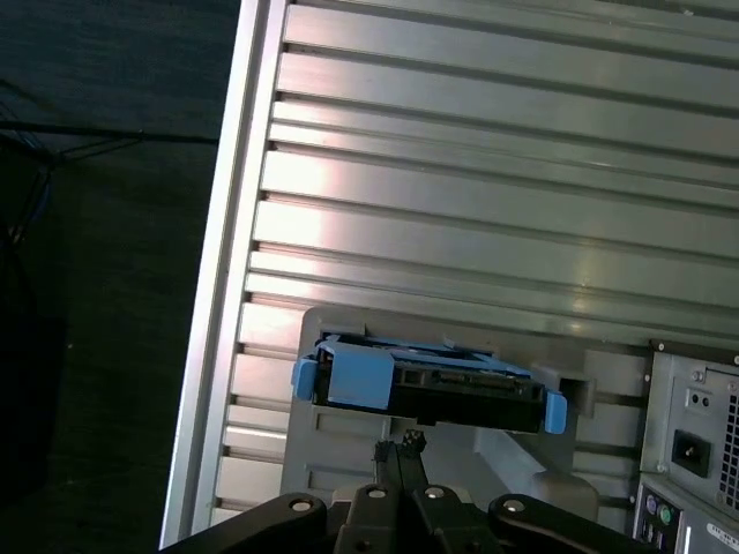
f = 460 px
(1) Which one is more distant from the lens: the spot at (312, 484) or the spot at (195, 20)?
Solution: I'd go with the spot at (195, 20).
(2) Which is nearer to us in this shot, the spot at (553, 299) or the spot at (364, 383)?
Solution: The spot at (364, 383) sits closer.
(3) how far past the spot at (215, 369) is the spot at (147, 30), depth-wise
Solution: Close to 85.3cm.
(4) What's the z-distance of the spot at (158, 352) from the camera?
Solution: Roughly 114.9cm.
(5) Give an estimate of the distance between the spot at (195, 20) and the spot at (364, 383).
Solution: Somewhere around 133.4cm.
